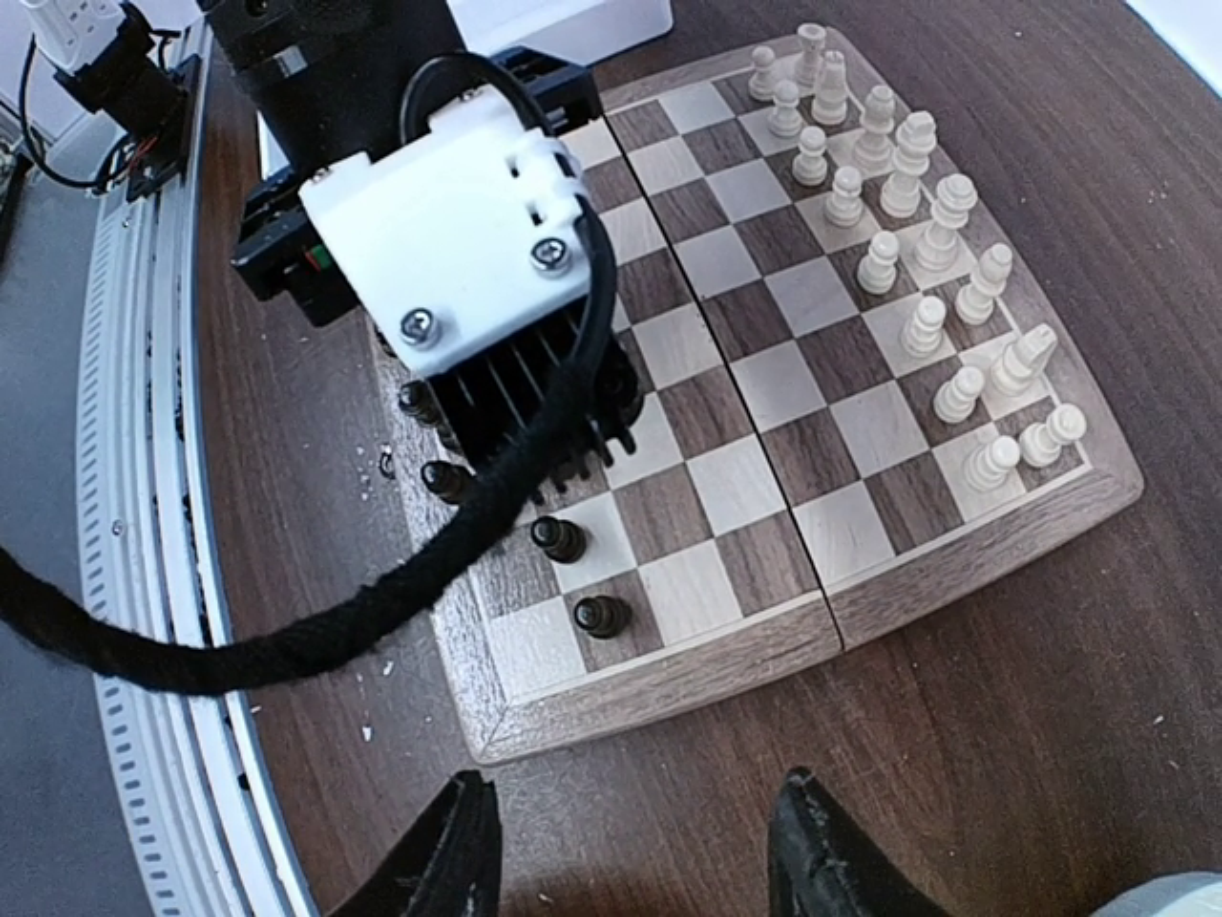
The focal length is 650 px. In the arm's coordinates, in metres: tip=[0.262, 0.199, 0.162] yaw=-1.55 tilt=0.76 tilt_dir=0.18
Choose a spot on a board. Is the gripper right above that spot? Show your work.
Board: at (795, 514)
Where the gripper would land: (693, 725)
Gap right in the image ≈ 0.042 m
Gap up in the image ≈ 0.074 m
Image right, in the arm's axes = (cos(yaw), sin(yaw)) = (cos(-1.55), sin(-1.55)) = (0.021, -1.000)
Image up, in the arm's axes = (-sin(yaw), cos(yaw)) = (1.000, 0.021)
Move = gap right · image right + gap up · image up = 0.042 · (0.021, -1.000) + 0.074 · (1.000, 0.021) = (0.075, -0.040) m
Goal = tip + move = (0.262, 0.199) + (0.075, -0.040) = (0.337, 0.159) m
Distance to move = √(0.075² + (-0.040)²) = 0.085 m
Lined up (within 0.02 m)? 0.085 ≥ 0.02, so no
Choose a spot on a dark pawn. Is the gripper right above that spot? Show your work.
Dark pawn: at (562, 539)
Where the gripper would land: (693, 725)
Gap right in the image ≈ -0.039 m
Gap up in the image ≈ 0.066 m
Image right, in the arm's axes = (cos(yaw), sin(yaw)) = (cos(-1.55), sin(-1.55)) = (0.021, -1.000)
Image up, in the arm's axes = (-sin(yaw), cos(yaw)) = (1.000, 0.021)
Move = gap right · image right + gap up · image up = -0.039 · (0.021, -1.000) + 0.066 · (1.000, 0.021) = (0.065, 0.040) m
Goal = tip + move = (0.262, 0.199) + (0.065, 0.040) = (0.327, 0.239) m
Distance to move = √(0.065² + 0.040²) = 0.076 m
Lined up (within 0.02 m)? 0.076 ≥ 0.02, so no
